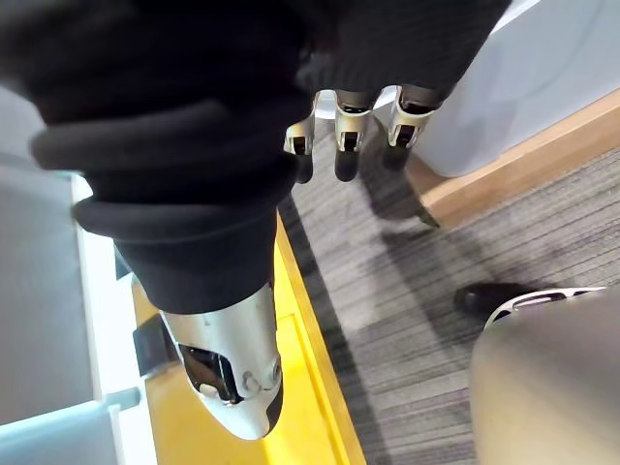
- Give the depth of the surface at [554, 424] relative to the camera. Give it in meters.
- I'd say 0.097 meters.
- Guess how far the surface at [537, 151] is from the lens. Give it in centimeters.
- Around 37.9 centimeters.
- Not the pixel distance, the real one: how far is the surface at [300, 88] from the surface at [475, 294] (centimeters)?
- They're about 60.3 centimeters apart.
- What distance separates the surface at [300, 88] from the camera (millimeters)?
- Depth: 58 millimeters.
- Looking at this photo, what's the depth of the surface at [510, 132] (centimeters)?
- It's 32.1 centimeters away.
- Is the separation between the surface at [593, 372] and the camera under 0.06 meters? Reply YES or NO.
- NO
